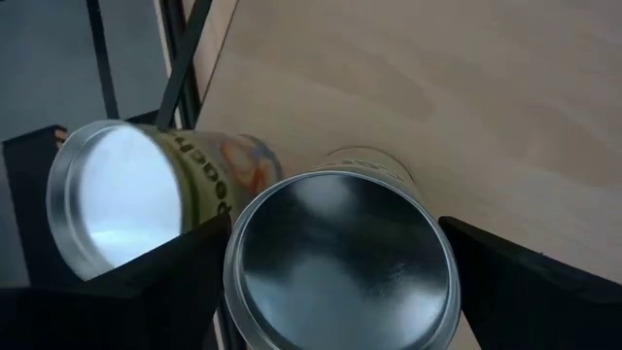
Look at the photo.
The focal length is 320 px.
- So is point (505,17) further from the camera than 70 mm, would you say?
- Yes
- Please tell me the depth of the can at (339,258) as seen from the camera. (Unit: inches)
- Roughly 3.7 in from the viewpoint.
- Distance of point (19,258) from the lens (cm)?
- It's about 159.1 cm away.
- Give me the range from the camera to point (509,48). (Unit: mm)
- Looks like 161 mm.
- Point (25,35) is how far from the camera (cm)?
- Roughly 161.4 cm from the viewpoint.
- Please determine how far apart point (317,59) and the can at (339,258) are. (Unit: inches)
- Roughly 5.3 in.
